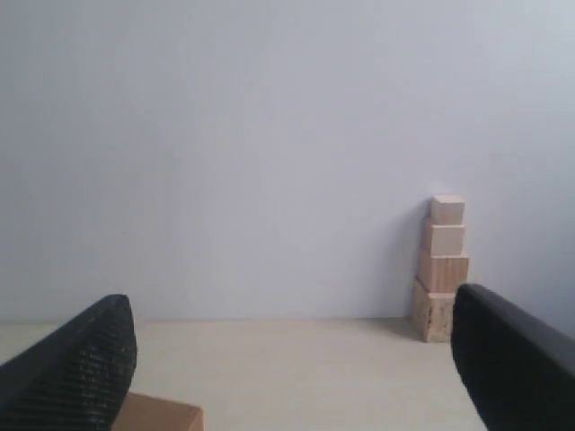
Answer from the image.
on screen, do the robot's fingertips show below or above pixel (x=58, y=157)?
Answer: The robot's fingertips appear below pixel (x=58, y=157) in the photo.
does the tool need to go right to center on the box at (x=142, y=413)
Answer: no
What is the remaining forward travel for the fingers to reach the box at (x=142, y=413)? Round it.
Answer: 23 centimetres ahead.
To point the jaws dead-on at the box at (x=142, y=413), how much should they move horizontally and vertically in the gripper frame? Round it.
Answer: Move 14 centimetres left and 27 centimetres down.
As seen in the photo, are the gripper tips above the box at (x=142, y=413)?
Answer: Yes.
